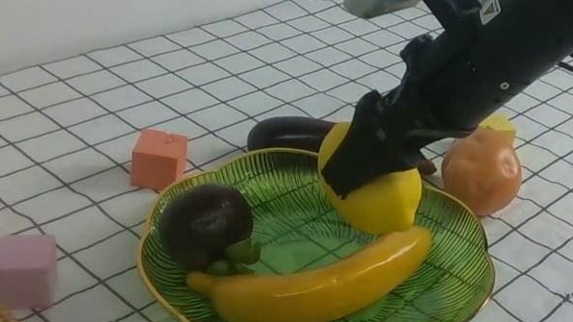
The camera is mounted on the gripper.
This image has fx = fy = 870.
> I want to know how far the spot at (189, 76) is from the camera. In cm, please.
Roughly 92 cm.
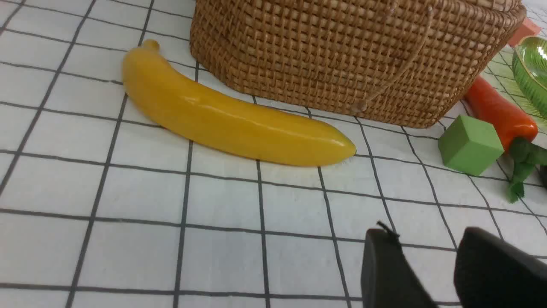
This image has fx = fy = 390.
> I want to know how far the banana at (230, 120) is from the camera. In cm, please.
Roughly 25 cm.
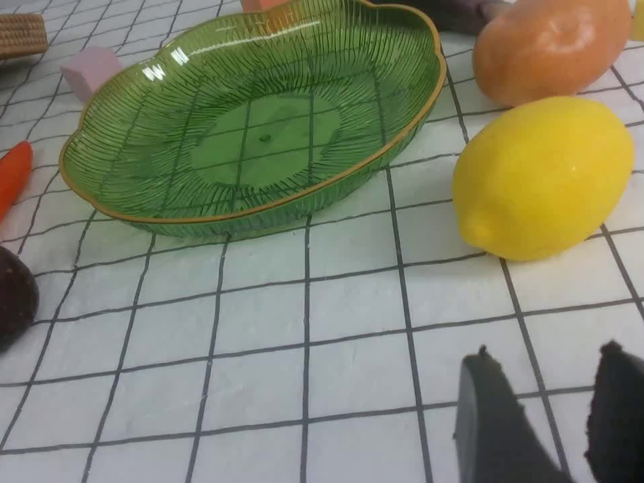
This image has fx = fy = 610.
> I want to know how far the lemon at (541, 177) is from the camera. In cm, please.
Roughly 24 cm.
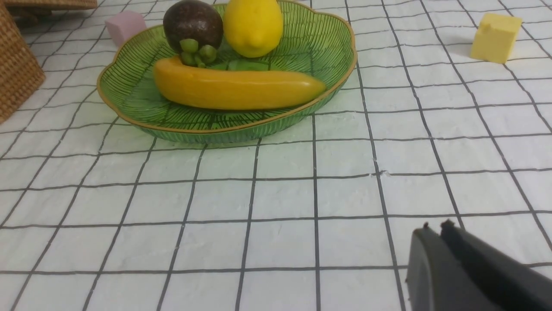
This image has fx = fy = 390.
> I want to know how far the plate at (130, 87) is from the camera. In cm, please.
Roughly 40 cm.
